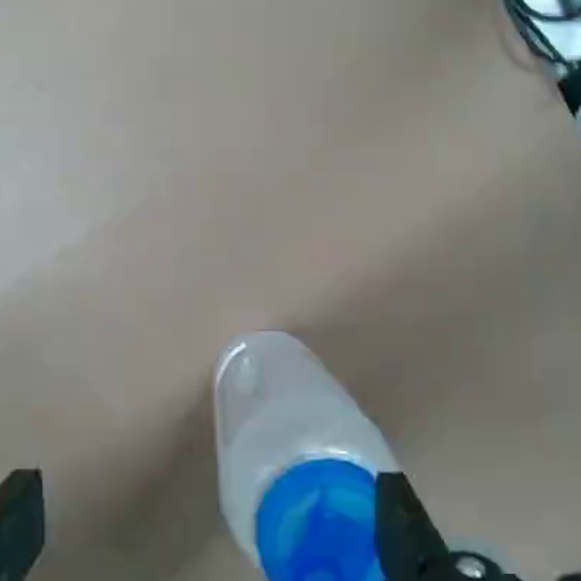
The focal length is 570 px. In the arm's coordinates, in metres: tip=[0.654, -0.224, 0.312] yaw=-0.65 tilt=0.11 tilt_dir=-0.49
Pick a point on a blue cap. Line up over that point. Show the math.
Blue cap: at (316, 514)
Where the gripper would land: (199, 316)
Gap right in the image ≈ 0.043 m
Gap up in the image ≈ -0.044 m
Image right, in the arm's axes = (cos(yaw), sin(yaw)) = (cos(-0.65), sin(-0.65)) = (0.796, -0.605)
Image up, in the arm's axes = (-sin(yaw), cos(yaw)) = (0.605, 0.796)
Move = gap right × image right + gap up × image up = 0.043 × (0.796, -0.605) + (-0.044) × (0.605, 0.796) = (0.008, -0.061) m
New position = tip + move = (0.654, -0.224) + (0.008, -0.061) = (0.662, -0.285) m
Distance to move = √(0.008² + (-0.061)²) = 0.062 m
Lined up already (within 0.02 m)? 0.062 ≥ 0.02, so no
